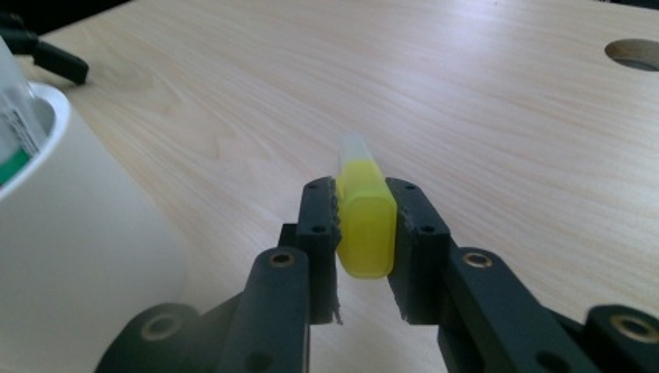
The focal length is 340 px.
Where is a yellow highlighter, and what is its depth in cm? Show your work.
Position in the image: (362, 210)
Opposite edges: (338, 208), (397, 206)
Apparent size = √((397 - 338)² + (208 - 206)²) = 59 px
Real size ≈ 1.5 cm
Distance from the camera = focal length × real size / apparent size = 340 × 1.5 / 59 = 8.6 cm
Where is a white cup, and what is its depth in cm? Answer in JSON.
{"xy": [70, 257], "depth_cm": 10.9}
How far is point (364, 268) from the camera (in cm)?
9.0
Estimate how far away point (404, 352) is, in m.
0.141
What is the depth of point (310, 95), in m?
0.270
